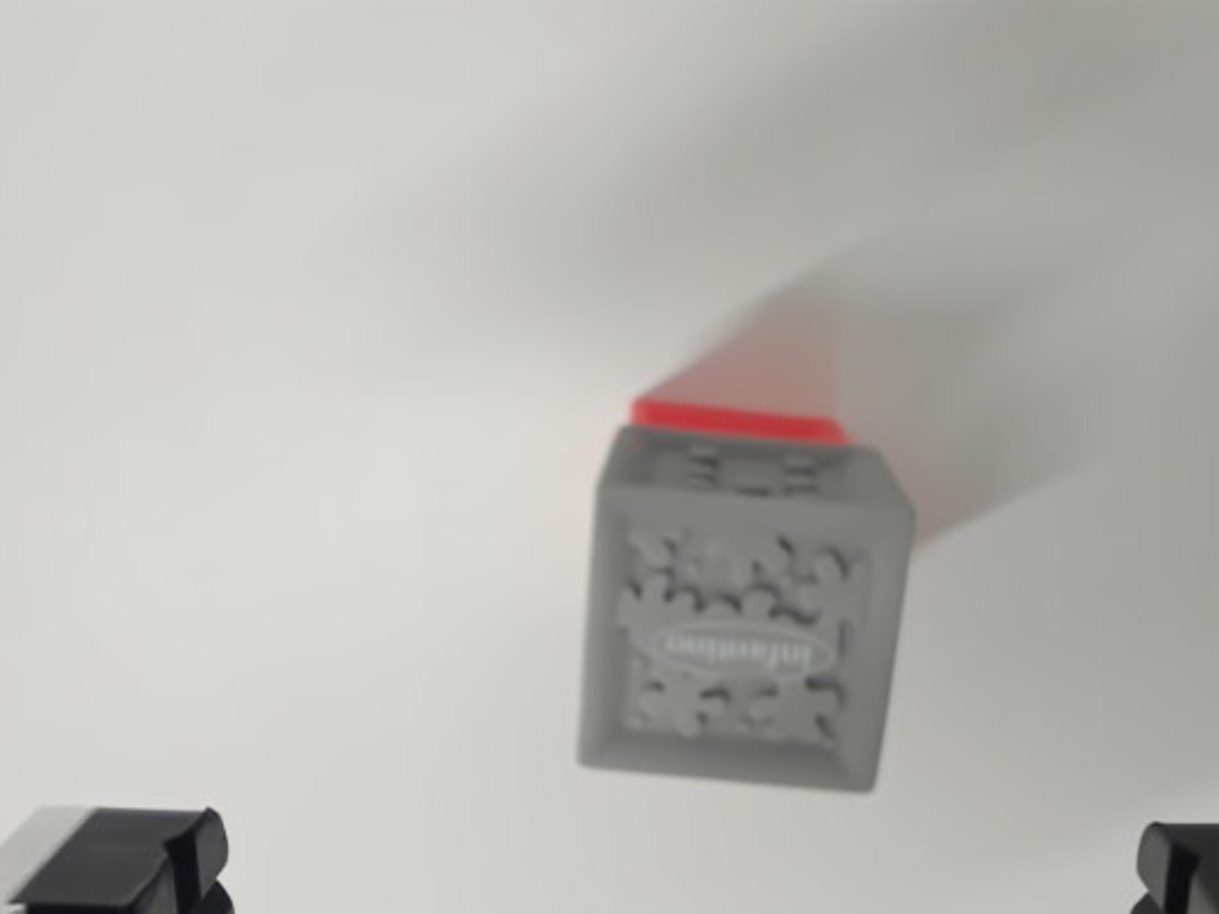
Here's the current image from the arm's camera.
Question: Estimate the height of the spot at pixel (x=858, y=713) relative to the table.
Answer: It's 10.5 cm up.

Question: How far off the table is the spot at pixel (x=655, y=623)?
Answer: Its height is 10.4 cm.

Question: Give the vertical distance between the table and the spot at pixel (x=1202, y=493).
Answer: It's 0.0 cm up.

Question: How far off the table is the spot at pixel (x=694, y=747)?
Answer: Its height is 10.4 cm.

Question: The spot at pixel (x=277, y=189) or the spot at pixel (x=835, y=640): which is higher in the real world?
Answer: The spot at pixel (x=835, y=640) is higher.

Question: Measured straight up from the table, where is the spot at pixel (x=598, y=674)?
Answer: Its height is 10.3 cm.

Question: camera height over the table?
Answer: The camera is at 28.9 cm.

